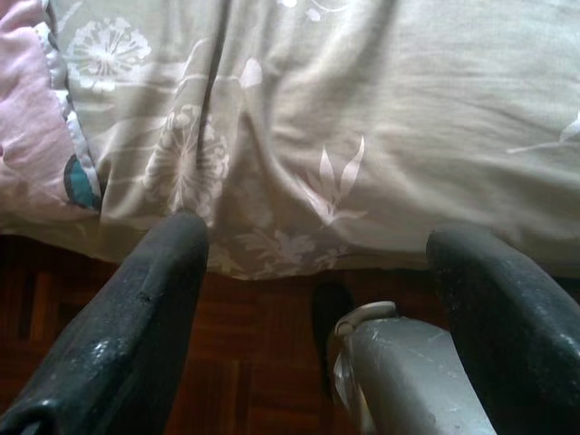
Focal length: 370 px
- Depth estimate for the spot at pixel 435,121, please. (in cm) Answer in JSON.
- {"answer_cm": 23.3}
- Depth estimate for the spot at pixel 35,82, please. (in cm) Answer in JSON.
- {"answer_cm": 23.3}
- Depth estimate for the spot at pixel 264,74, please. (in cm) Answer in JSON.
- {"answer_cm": 24.0}
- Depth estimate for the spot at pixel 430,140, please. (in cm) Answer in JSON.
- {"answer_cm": 23.4}
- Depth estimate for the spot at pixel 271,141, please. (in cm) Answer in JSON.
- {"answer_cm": 23.9}
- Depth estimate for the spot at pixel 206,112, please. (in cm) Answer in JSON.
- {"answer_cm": 24.4}
